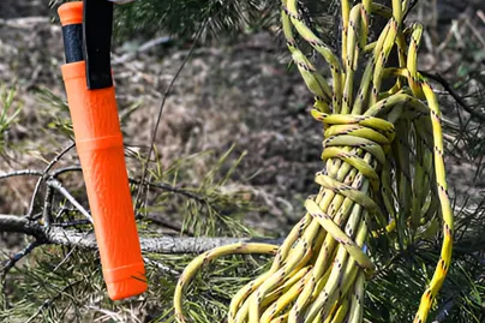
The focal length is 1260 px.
Query: real length of the orange plastic knife sheath?
Result: 25.0 centimetres.
Query: Do you know how wide the orange plastic knife sheath is?
Result: 3.3 centimetres.
